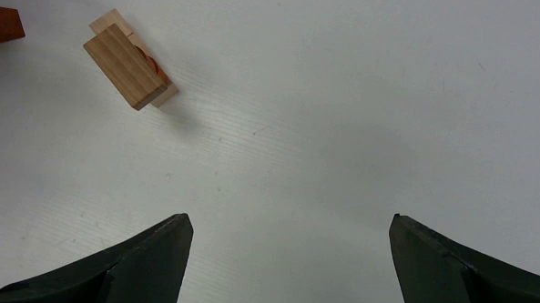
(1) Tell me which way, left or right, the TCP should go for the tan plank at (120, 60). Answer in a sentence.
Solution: To reach the tan plank at (120, 60), the hand has to go left.
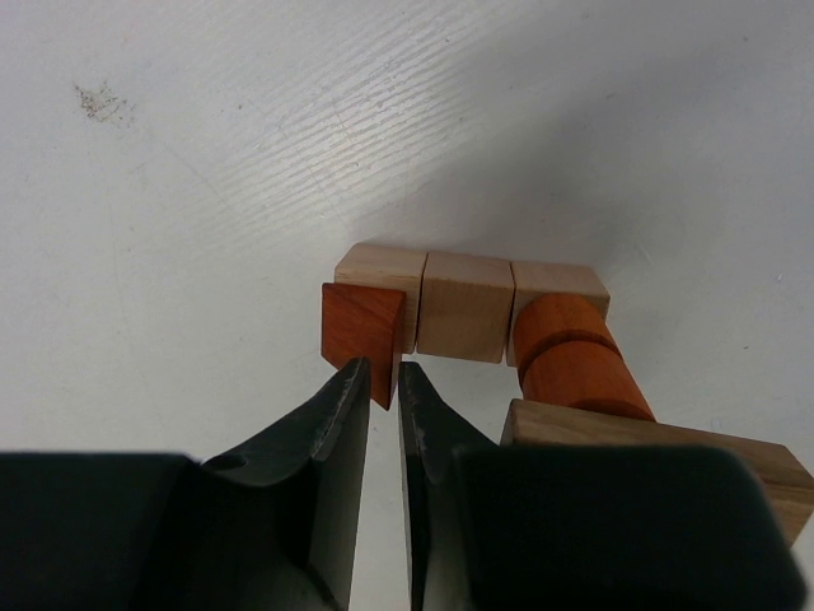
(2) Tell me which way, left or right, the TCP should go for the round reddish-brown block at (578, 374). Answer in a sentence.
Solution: To reach the round reddish-brown block at (578, 374), the hand has to go right.
